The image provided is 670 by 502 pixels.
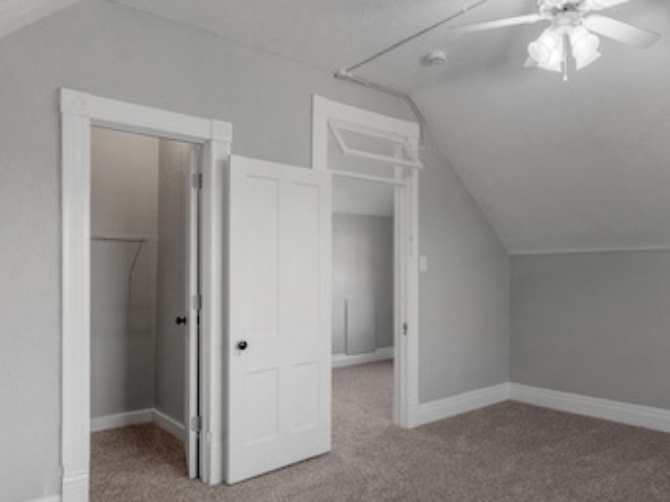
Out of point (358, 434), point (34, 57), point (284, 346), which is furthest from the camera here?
point (358, 434)

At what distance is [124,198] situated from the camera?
481 centimetres

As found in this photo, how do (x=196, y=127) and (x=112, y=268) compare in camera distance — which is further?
(x=112, y=268)

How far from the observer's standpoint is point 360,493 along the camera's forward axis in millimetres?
2972

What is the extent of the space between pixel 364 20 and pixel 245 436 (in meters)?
2.53

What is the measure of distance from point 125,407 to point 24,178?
2442 millimetres

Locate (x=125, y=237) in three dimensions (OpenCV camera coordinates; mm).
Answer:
(-1669, -76, 4773)

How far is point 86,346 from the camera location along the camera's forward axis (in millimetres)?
2987

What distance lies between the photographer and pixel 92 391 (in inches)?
179

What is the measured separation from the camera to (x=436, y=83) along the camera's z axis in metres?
4.06

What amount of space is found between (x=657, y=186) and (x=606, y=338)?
1422 mm

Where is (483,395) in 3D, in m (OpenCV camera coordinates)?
(1.42, 1.39, 4.80)

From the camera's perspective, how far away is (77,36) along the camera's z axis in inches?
121

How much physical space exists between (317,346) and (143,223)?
2080mm

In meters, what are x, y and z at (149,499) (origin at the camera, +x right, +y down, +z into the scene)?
(-1.02, 1.40, 3.06)

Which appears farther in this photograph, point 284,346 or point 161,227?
point 161,227

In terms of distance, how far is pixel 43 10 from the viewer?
2.88 meters

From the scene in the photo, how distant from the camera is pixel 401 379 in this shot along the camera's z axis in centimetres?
428

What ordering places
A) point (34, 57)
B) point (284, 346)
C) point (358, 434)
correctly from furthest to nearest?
point (358, 434)
point (284, 346)
point (34, 57)

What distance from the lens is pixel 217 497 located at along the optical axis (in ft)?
9.97

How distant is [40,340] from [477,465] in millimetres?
2592

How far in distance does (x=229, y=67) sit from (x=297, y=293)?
145 centimetres
